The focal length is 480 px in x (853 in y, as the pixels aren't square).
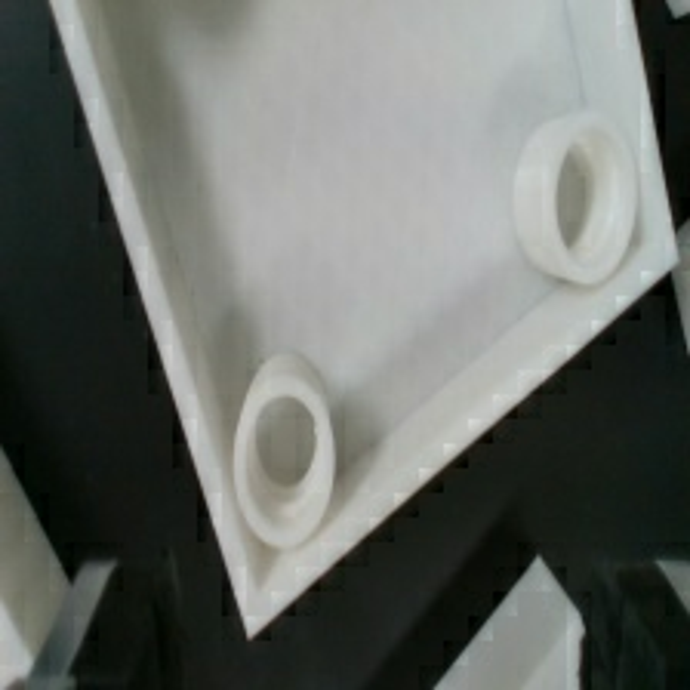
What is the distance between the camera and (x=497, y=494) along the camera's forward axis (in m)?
0.20

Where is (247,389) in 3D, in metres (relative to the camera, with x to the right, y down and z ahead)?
(-0.038, 0.010, 0.179)

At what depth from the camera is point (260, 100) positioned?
0.565 feet

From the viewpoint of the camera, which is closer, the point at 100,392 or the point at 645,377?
the point at 100,392

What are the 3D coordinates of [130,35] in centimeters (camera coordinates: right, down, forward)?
(-7.4, -5.8, 16.5)

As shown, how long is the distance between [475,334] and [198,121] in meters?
0.11

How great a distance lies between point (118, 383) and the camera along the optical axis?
17.4 centimetres

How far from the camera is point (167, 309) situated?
14.8cm

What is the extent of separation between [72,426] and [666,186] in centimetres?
23.3

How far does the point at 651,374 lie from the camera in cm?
20.3

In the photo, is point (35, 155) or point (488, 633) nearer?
point (35, 155)

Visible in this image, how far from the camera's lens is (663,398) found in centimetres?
20.5

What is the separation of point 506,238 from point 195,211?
0.12m

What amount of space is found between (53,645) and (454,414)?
5.15 inches

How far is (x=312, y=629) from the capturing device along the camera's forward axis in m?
0.19

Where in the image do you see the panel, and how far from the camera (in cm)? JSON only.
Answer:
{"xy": [309, 217], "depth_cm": 17.8}

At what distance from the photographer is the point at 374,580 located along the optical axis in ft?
0.64
